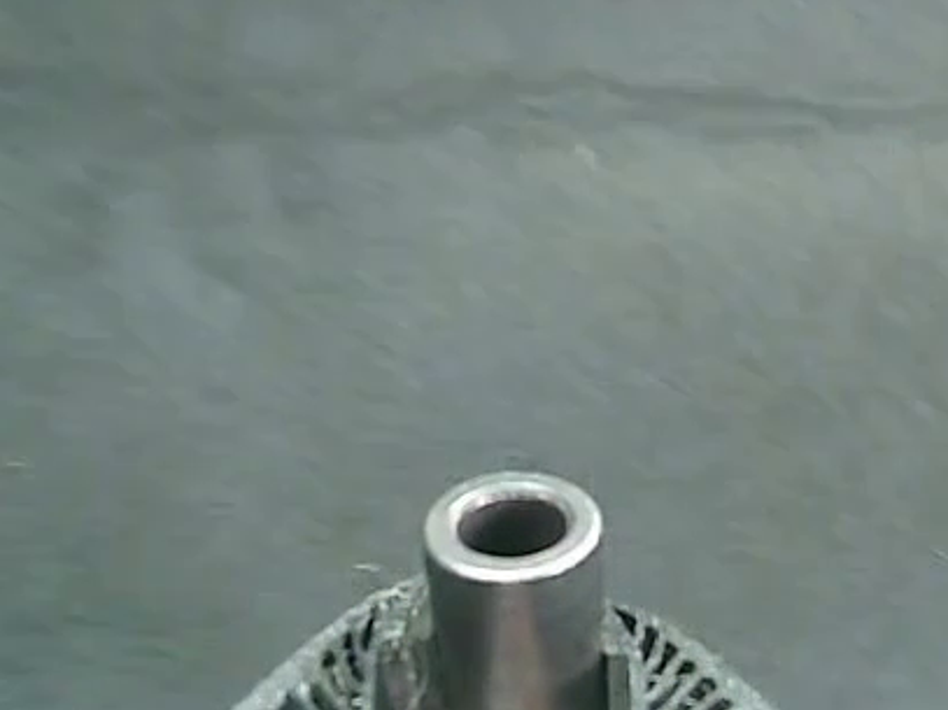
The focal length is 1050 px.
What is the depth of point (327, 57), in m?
0.208
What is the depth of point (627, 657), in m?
0.118
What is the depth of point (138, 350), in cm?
17.2
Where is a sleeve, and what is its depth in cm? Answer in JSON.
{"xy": [511, 594], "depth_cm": 11.0}
